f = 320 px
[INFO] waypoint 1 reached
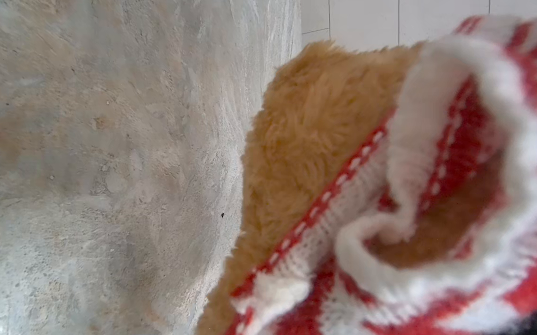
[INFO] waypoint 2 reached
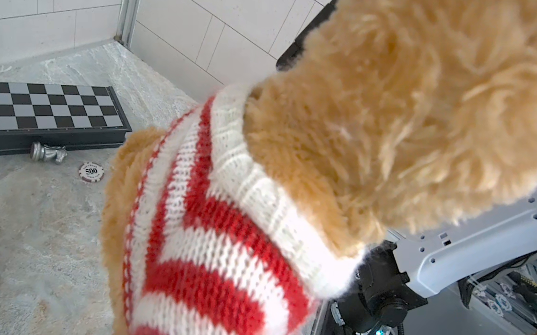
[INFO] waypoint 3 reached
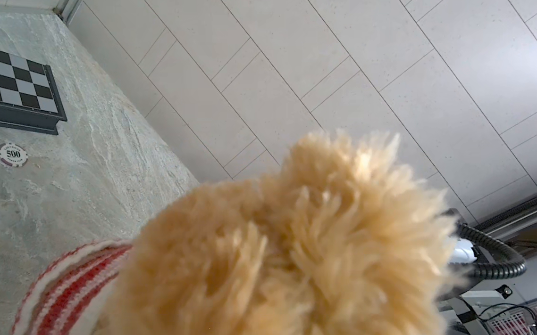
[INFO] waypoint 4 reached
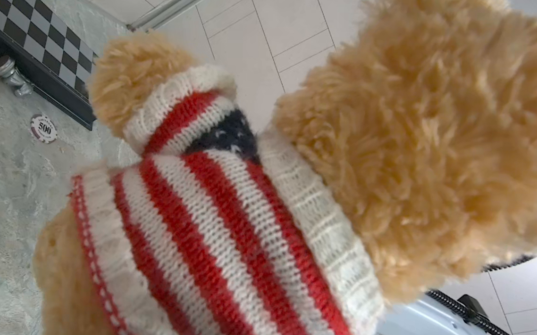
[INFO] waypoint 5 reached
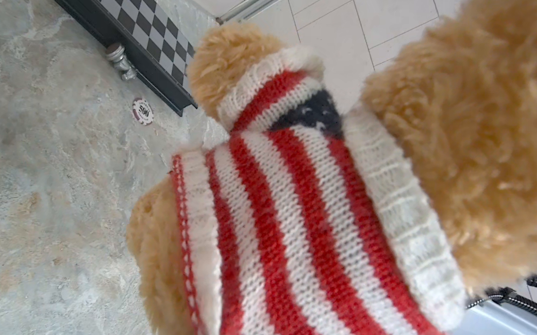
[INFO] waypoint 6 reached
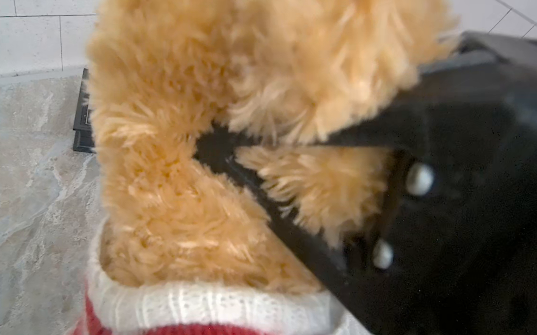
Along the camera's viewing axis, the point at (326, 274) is ninety-three millimetres out.
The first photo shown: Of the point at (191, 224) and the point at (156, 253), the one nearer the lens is the point at (156, 253).
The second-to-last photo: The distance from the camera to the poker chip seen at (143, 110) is four hundred sixty millimetres.
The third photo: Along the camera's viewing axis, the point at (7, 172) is three hundred ninety-nine millimetres out.
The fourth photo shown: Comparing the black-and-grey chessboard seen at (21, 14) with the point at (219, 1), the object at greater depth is the point at (219, 1).
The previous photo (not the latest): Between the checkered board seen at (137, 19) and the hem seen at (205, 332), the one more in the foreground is the hem.
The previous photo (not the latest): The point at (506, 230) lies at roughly one hundred millimetres from the camera.
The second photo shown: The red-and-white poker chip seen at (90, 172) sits four hundred eighty-eight millimetres from the camera.
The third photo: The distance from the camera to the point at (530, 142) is seven hundred fifty-five millimetres.
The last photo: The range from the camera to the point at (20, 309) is two hundred sixty-two millimetres.
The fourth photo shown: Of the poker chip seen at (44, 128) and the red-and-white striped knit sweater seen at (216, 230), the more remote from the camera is the poker chip.
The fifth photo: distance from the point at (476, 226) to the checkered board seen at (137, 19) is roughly four hundred eighty-nine millimetres
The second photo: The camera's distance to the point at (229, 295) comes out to seventy-six millimetres.
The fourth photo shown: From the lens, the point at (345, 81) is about one hundred twelve millimetres away.
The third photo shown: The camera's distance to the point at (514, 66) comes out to seven hundred thirteen millimetres.
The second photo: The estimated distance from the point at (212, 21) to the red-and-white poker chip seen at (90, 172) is four hundred sixty-two millimetres.
